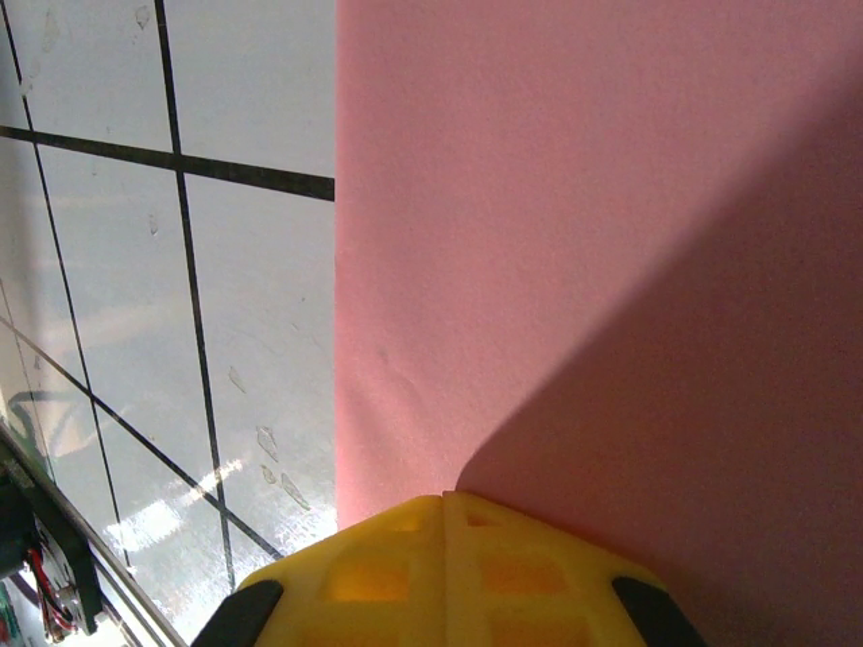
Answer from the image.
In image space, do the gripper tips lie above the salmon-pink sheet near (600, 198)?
no
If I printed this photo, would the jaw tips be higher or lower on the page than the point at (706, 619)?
higher
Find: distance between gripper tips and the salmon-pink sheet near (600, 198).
6 cm
